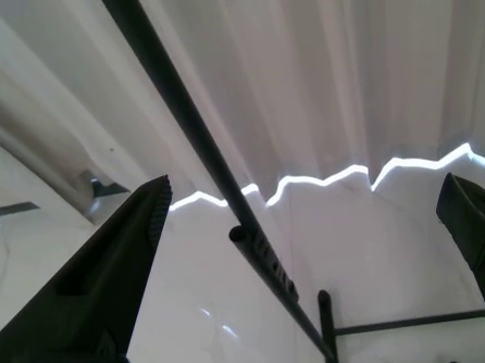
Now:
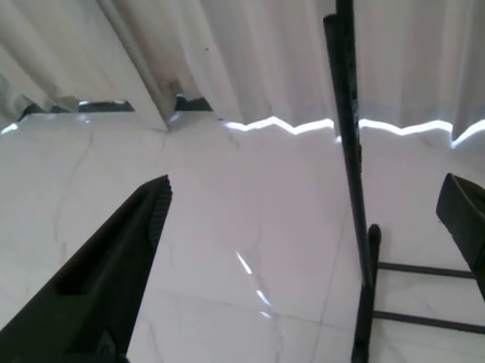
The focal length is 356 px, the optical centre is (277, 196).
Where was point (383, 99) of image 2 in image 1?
[299, 156]
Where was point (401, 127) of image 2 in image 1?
[323, 179]
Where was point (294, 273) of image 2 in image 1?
[258, 359]
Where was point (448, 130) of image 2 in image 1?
[365, 173]
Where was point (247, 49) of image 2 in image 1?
[153, 140]
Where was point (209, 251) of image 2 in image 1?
[169, 356]
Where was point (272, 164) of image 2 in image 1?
[209, 242]
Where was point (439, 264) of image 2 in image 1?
[389, 317]
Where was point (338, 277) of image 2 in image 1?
[301, 352]
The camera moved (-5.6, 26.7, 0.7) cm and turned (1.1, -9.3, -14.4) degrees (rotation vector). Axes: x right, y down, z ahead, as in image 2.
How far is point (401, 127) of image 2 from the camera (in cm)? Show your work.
In image 1: (323, 179)
Lens distortion: small
With the camera's turn undone = (323, 179) rotated by (-1.1, 9.3, 14.4) degrees = (385, 205)
Disparity in y = 205 - 127 = 78 px
Pixels from centre = 205 - 196 = 9 px
Depth = (focal length × move down - pixels from centre × move ahead) / disparity = (356 × 26.7 - 9 × 0.7) / 78 = (9505.2 - 6.3) / 78 = 9498.9 / 78 = 121.8 cm
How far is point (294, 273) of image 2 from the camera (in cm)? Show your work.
In image 1: (258, 359)
Lens distortion: small
With the camera's turn undone = (258, 359) rotated by (-1.1, 9.3, 14.4) degrees = (274, 364)
Disparity in y = 364 - 273 = 91 px
Pixels from centre = 364 - 196 = 168 px
Depth = (focal length × move down - pixels from centre × move ahead) / disparity = (356 × 26.7 - 168 × 0.7) / 91 = (9505.2 - 117.6) / 91 = 9387.6 / 91 = 103.2 cm
